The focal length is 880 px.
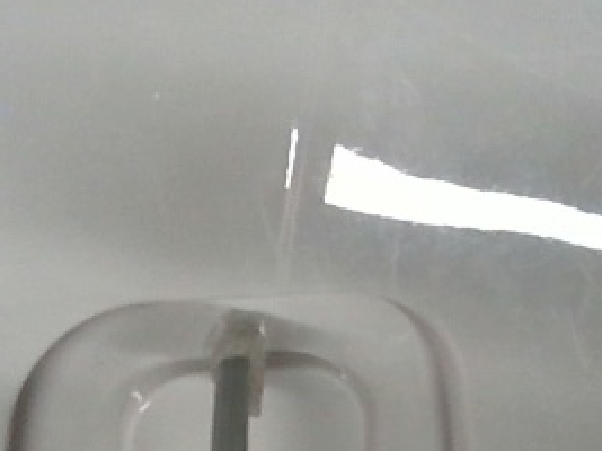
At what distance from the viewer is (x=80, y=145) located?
14.8cm

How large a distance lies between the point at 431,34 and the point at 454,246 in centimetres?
4.1

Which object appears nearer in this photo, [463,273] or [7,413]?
[7,413]

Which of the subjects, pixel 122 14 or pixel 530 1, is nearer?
pixel 122 14

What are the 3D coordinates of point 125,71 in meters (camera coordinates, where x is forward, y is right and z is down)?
(0.148, -0.029, -0.025)

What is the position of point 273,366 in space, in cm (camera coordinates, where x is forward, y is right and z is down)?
(16.6, -0.5, 2.7)

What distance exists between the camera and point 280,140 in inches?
6.13

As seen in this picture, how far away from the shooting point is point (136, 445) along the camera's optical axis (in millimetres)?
160

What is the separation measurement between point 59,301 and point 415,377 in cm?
7.3

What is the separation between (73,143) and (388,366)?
0.246 feet

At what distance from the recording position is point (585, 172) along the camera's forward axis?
0.18 metres

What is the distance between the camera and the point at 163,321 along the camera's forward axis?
157 mm

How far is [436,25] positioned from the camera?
6.38 inches

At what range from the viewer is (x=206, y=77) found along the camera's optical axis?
151mm

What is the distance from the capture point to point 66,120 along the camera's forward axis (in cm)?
14.7

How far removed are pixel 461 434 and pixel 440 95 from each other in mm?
72

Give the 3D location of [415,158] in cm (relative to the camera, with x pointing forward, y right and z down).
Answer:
(16.6, 2.1, -1.2)

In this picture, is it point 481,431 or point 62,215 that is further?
point 481,431

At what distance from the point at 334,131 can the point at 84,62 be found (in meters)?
0.04

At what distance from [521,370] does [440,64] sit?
7.0 centimetres

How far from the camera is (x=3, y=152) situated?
5.72 inches
